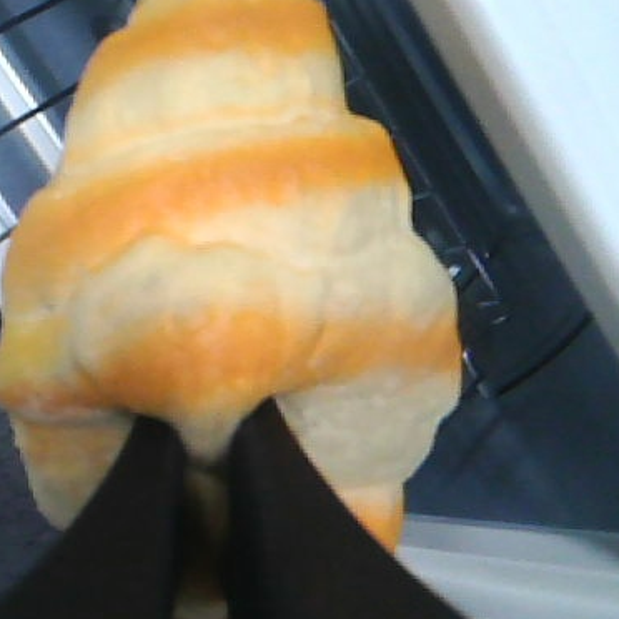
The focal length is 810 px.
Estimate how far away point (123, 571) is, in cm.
7.2
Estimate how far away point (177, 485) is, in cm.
8.9
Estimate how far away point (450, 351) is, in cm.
13.3
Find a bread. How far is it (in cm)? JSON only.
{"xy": [218, 253], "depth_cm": 10.9}
